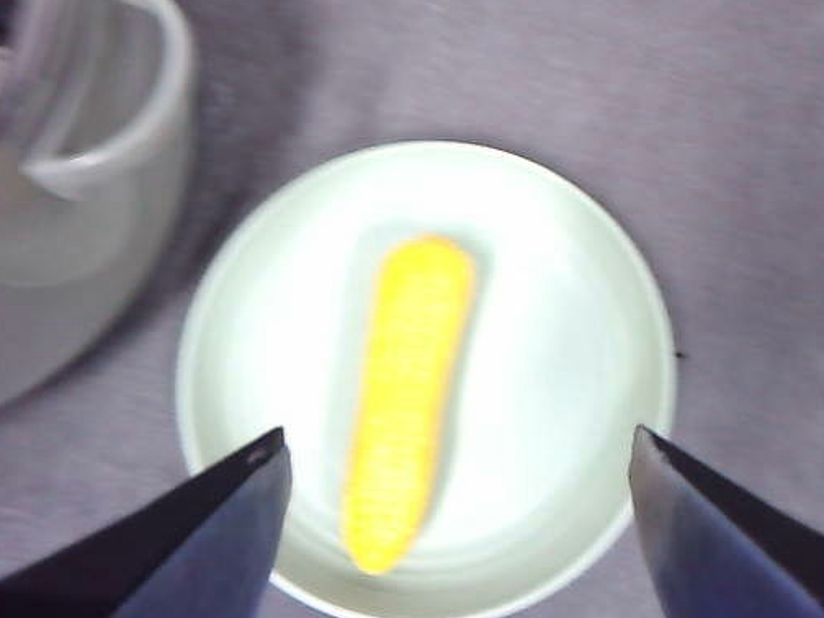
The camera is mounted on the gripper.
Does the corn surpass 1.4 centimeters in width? yes
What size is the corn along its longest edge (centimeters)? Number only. 13.4
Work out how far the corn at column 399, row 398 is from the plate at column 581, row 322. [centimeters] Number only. 9.2
